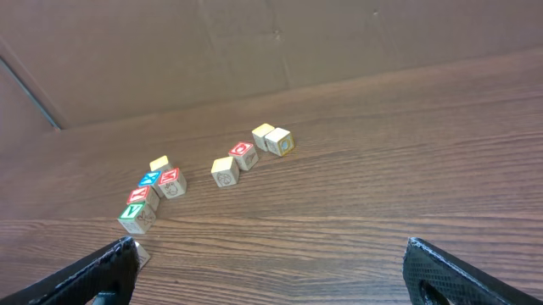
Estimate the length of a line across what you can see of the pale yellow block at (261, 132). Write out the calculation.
Actual size ≈ 3.9 cm
Edges: (258, 147), (264, 124)
Size in pixels = √((264 - 258)² + (147 - 124)²) = 24 px
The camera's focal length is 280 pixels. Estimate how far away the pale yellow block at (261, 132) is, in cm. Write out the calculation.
Depth = focal length · actual size / size in pixels = 280 · 3.9 / 24 = 45.5 cm
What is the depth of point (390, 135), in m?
0.396
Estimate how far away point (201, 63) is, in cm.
64.8
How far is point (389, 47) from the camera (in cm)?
53.1
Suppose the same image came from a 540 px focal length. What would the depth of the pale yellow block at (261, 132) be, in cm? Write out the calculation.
Depth = focal length · actual size / size in pixels = 540 · 3.9 / 24 = 87.8 cm
